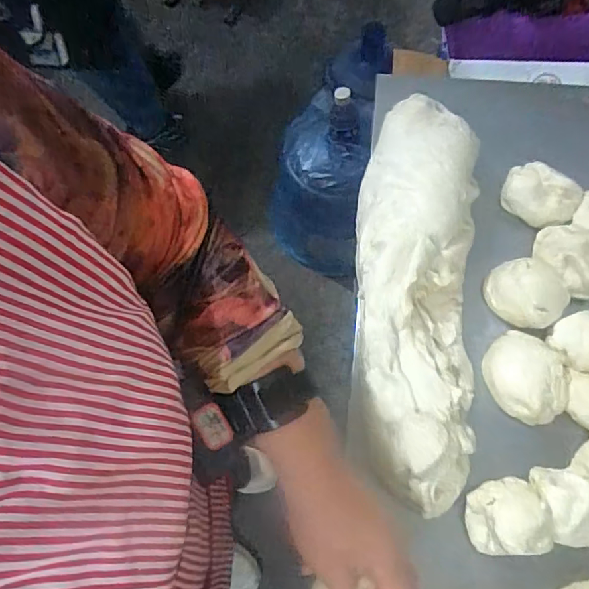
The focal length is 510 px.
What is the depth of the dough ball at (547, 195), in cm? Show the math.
Edge pixels: (506, 177), (573, 215)
True size ≈ 8.5 cm
Apparent size = √((573 − 506)² + (215 − 177)²) = 77 px
Distance from the camera = focal length × true size / apparent size = 510 × 8.5 / 77 = 56.3 cm
